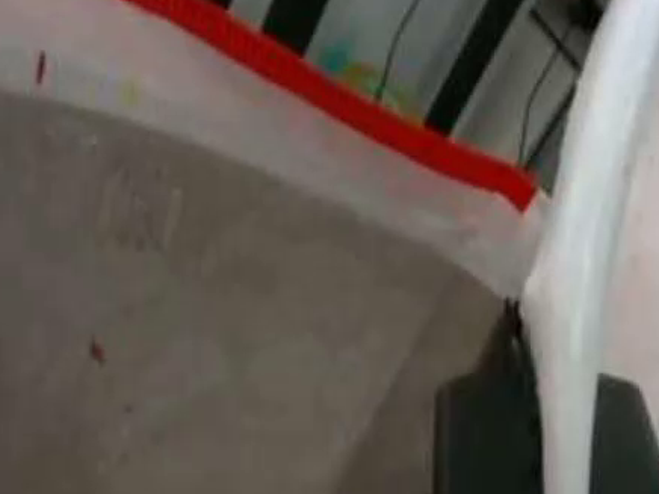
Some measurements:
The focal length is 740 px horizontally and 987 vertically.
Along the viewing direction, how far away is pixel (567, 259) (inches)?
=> Roughly 4.1 inches.
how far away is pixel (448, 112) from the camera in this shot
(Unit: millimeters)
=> Depth: 1375 millimeters.
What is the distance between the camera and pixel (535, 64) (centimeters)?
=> 155.3 centimeters or so.
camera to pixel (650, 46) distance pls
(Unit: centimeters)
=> Depth: 10.3 centimeters.
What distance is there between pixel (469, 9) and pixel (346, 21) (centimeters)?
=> My estimate is 30.5 centimeters.
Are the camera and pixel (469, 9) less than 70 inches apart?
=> yes
